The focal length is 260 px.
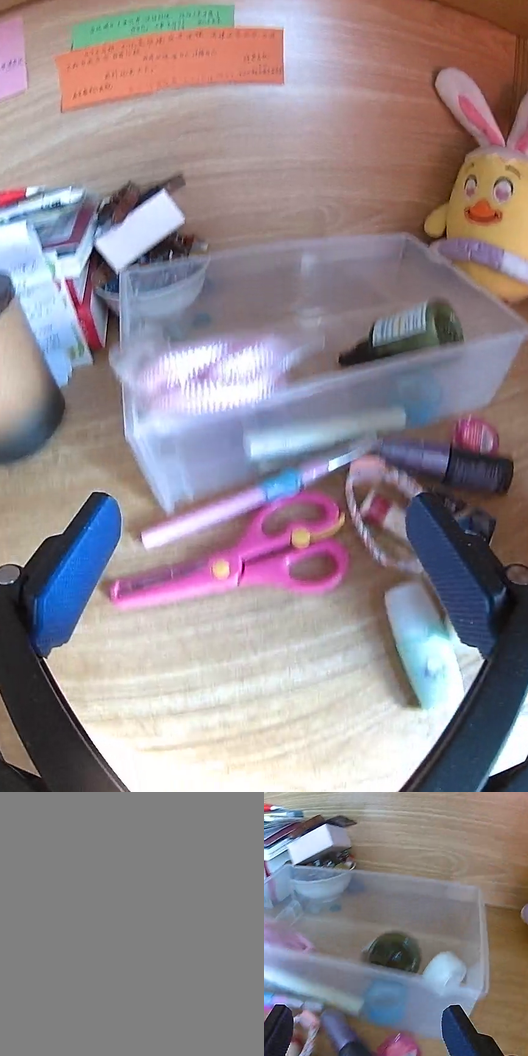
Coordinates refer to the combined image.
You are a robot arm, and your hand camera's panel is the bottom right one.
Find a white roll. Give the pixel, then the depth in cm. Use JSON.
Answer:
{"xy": [444, 968], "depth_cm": 23.5}

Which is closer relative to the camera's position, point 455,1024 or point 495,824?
point 455,1024

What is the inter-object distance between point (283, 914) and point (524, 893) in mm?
357

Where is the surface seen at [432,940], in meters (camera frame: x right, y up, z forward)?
(0.046, -0.019, 0.329)

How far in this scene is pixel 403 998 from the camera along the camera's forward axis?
19.3cm

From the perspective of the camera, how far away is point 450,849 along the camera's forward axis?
378 mm

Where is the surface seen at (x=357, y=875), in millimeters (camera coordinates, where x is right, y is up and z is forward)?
(-46, 60, 319)

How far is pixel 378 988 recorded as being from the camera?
0.630 feet

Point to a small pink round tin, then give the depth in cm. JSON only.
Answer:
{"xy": [399, 1053], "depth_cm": 19.3}

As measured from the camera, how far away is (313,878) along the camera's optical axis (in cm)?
34.0

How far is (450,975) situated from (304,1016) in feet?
0.442

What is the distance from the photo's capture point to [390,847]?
401mm

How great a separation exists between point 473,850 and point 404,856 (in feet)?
0.350

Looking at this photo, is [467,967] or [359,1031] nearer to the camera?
[359,1031]

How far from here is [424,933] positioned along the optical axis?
0.338 metres

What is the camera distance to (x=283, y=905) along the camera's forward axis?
33.9 cm

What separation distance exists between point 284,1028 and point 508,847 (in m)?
0.365

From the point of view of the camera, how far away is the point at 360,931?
1.118 feet

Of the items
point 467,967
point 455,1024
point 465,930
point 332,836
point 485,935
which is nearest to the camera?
point 455,1024
